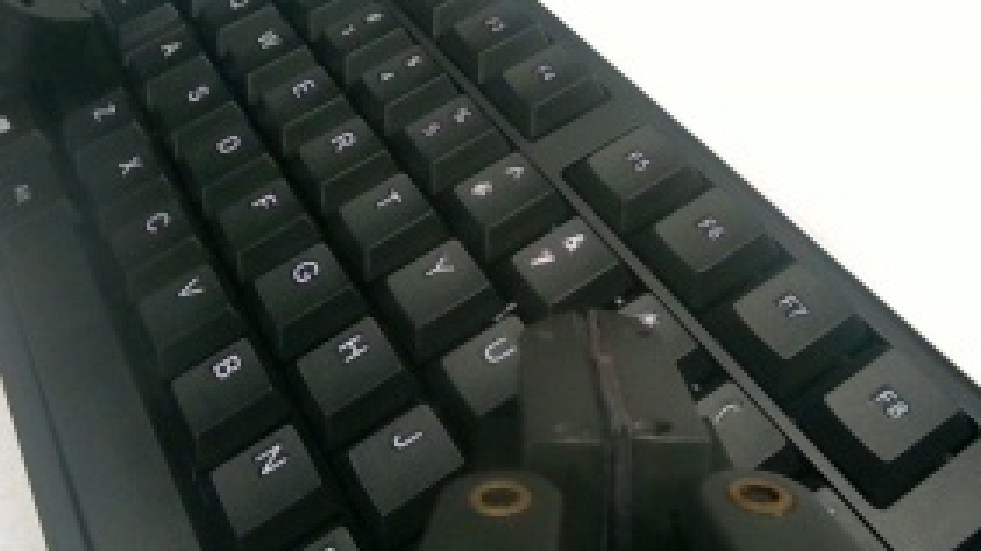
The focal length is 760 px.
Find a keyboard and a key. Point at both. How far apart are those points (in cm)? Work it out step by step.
Keyboard: pixel (371, 176), depth: about 14.0 cm
Key: pixel (406, 458), depth: about 11.0 cm
Gap across the image: about 4.8 cm
Depth gap = 14.0 - 11.0 = 3.0 cm
Total distance = sqrt(gap across the image^2 + depth gap^2) = sqrt(4.8^2 + 3.0^2) = 5.7 cm
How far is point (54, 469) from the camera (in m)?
0.12
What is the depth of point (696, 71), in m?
0.17
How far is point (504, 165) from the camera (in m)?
0.14
